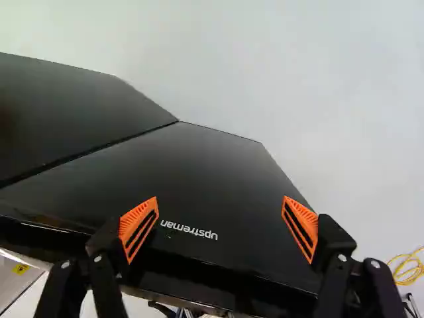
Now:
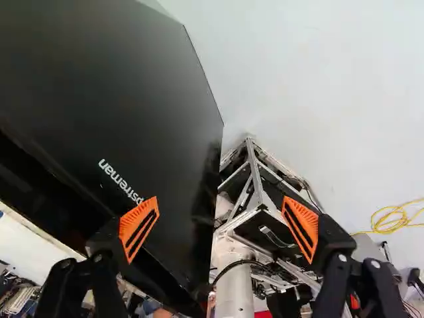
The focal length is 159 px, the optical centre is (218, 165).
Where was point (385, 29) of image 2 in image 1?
[343, 109]
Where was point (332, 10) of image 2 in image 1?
[295, 103]
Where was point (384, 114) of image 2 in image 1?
[363, 172]
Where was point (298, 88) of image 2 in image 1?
[280, 157]
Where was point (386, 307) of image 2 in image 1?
on the gripper
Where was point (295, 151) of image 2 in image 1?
hidden
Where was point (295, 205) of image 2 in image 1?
on the gripper
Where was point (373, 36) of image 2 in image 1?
[334, 115]
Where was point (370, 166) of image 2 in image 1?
[366, 217]
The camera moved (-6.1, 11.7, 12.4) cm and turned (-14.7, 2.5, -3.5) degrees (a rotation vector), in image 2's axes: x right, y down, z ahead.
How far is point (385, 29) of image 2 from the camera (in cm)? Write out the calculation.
Match in image 1: (343, 109)
Lens distortion: too large to triangulate
Depth by eye ≈ 60.8 cm
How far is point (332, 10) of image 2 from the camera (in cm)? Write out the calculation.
Match in image 1: (295, 103)
Lens distortion: too large to triangulate
Depth by eye ≈ 59.5 cm
